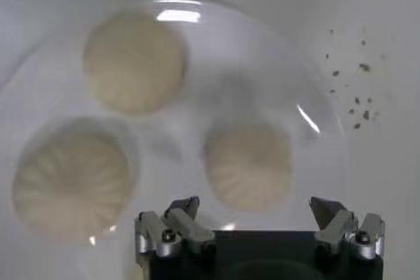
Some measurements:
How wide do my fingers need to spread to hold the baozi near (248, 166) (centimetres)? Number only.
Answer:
8.7
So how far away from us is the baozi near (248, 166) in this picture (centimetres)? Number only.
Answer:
28.9
